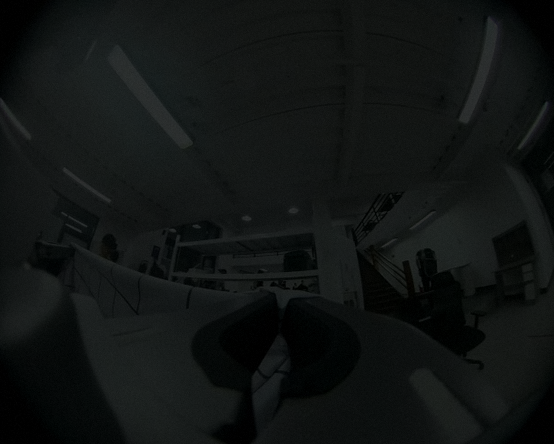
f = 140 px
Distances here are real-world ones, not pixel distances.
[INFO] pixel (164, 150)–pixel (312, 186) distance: 2.18 meters
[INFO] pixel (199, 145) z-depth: 1.42 meters
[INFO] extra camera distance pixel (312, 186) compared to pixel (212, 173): 0.32 meters
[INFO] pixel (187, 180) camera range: 1.95 meters
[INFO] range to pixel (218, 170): 1.83 meters
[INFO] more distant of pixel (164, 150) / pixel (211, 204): pixel (211, 204)
